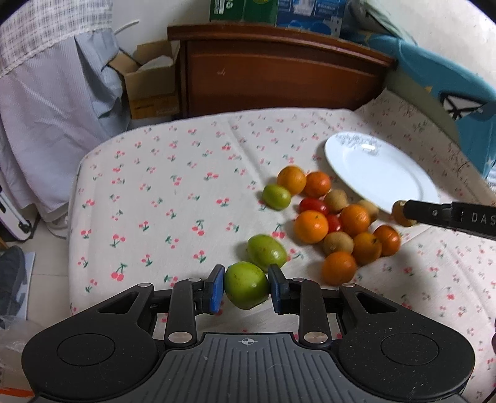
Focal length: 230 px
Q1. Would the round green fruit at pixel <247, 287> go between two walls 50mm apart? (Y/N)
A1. Y

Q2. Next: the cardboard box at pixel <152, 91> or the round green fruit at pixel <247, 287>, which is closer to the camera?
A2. the round green fruit

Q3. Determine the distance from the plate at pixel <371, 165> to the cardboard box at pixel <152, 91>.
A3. 504mm

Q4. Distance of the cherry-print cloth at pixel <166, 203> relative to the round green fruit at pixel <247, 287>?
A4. 153mm

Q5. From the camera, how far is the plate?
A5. 324mm

